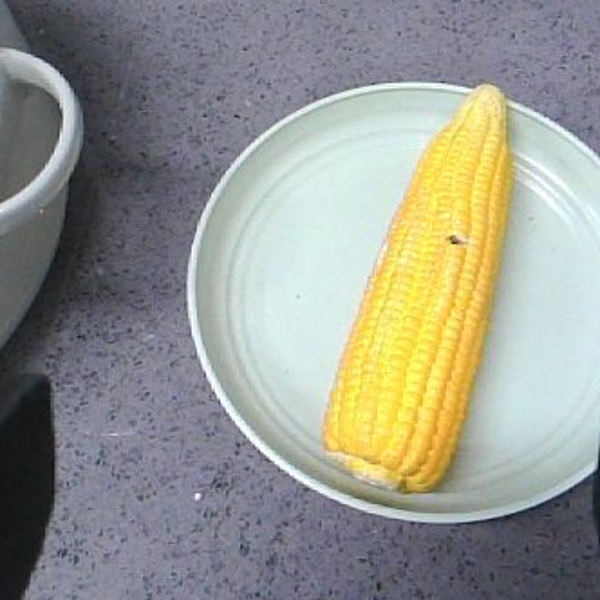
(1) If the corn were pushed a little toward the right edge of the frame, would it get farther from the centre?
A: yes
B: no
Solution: A
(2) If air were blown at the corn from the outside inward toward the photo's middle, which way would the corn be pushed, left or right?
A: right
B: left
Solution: B
